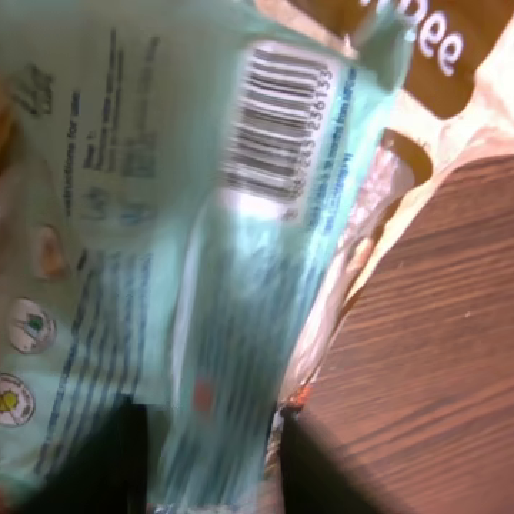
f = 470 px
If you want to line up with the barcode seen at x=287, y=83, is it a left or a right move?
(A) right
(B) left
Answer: (A)
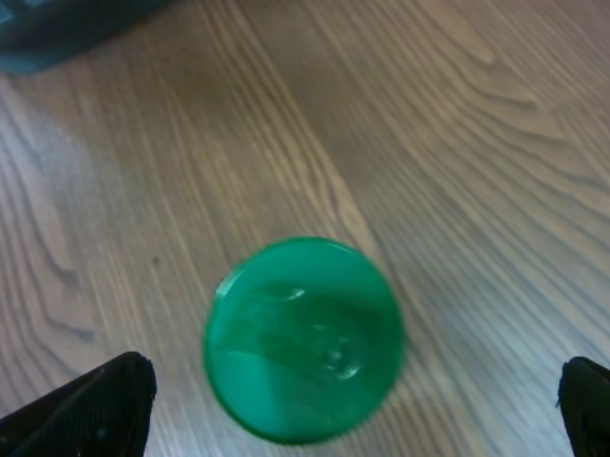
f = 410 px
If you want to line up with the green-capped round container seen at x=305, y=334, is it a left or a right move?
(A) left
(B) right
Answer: (A)
